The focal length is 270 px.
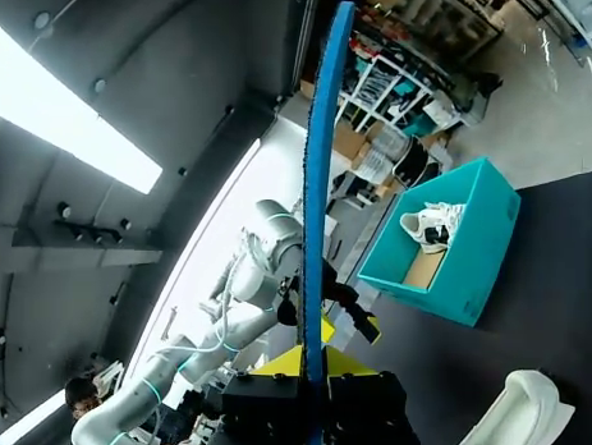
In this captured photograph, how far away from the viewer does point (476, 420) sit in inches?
9.73

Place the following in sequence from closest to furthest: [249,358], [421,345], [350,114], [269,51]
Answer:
[421,345]
[269,51]
[249,358]
[350,114]

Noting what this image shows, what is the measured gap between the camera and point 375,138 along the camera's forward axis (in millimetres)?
2746

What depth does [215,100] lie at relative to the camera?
4123 mm

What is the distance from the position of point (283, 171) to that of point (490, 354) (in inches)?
188.89

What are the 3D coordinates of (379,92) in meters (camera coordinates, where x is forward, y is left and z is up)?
(3.270, -1.097, 1.810)

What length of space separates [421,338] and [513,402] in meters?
0.34

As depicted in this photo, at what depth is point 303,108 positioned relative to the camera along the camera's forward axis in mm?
5031

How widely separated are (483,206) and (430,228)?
0.642 feet

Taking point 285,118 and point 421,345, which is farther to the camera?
point 285,118

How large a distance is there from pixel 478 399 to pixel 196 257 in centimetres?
493.0

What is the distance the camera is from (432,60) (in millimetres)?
2418

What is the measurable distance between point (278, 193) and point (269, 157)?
73.0cm

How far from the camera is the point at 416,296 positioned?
1.496ft

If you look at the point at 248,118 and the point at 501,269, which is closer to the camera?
the point at 501,269

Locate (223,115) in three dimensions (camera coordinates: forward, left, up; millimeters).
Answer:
(4726, 1400, 2047)

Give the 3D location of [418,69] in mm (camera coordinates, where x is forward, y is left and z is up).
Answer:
(2464, -1333, 1774)

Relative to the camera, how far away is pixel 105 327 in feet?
13.86

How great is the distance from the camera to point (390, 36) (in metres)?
2.37

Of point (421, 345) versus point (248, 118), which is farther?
point (248, 118)

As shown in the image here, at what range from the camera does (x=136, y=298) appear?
4.50 metres

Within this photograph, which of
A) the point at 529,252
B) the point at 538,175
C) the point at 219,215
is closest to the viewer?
the point at 529,252

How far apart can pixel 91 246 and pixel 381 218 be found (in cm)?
307.9
